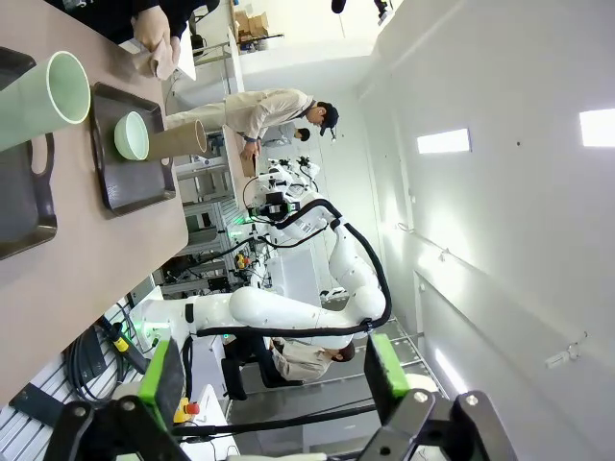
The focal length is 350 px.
Q: depth from camera for the point at column 382, row 103
(Unit: m) Roughly is fine. Reply in plain English.
A: The depth is 4.9 meters.
Q: Could you estimate how far the point at column 78, row 113 is from the camera (m)? Roughly is fine. Reply in plain English.
A: Around 0.3 meters.
Q: Measured from the camera, is the point at column 406, row 254 farther than the point at column 473, row 381? Answer yes or no.
A: yes
Q: Estimate the real-world distance between the point at column 78, row 113 and the point at column 349, row 51. (Unit: m) Roughly is fine. Reply in plain English.
A: About 5.0 meters.
Q: Tell me the distance between the camera and the point at column 108, row 153. (Unit: m) Roughly is fine. Reply in plain English.
A: It's roughly 0.7 meters from the lens.
Q: Along the viewing direction, how far away is the point at column 349, row 51 (m)? Roughly is fine. Reply in plain English.
A: Roughly 4.5 meters.
Q: Not the pixel distance, the real one: how far is the point at column 225, row 62 from the point at column 473, row 381 (m)? Roughly is fine. Reply in plain English.
A: Estimated: 4.9 meters.
Q: What's the camera depth reading for the point at column 225, row 62 (m)? Roughly is fine. Reply in plain English.
A: 4.0 meters from the camera.
